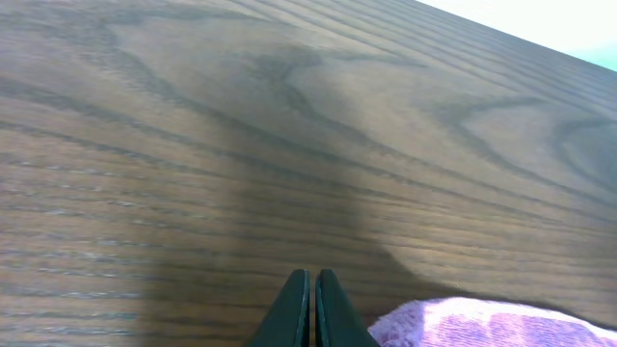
Along the camera's viewing axis, the spot at pixel [409, 258] is 6 inches out.
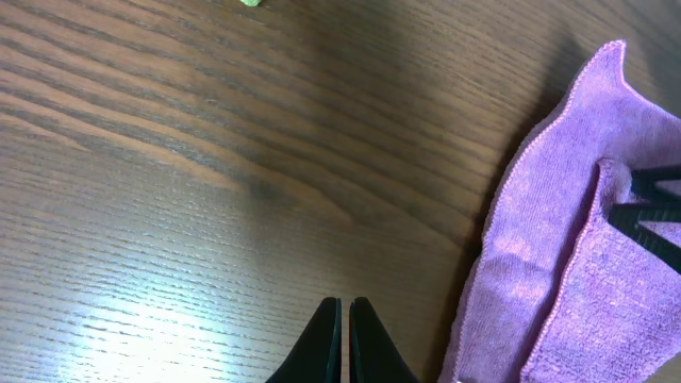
Along the camera's viewing axis, the spot at pixel [511, 54] is 9 inches out.
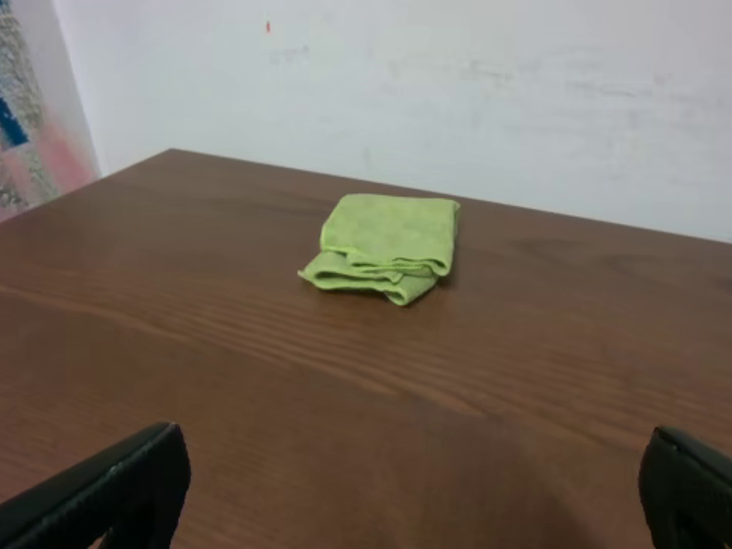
Along the camera's viewing axis, the spot at pixel [365, 403] is 13 inches out.
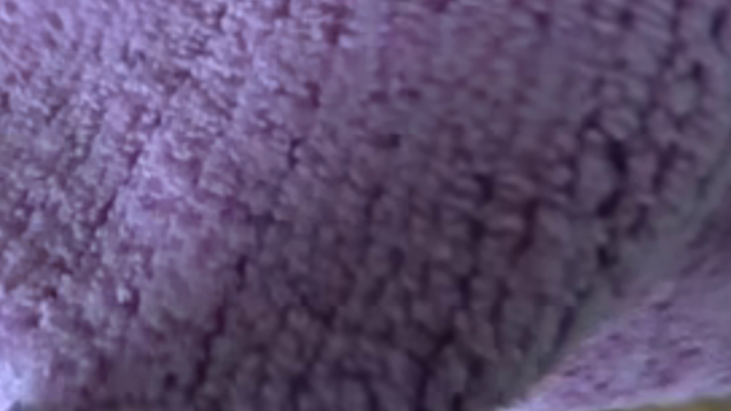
Along the camera's viewing axis, the spot at pixel [474, 404] is 4 inches out.
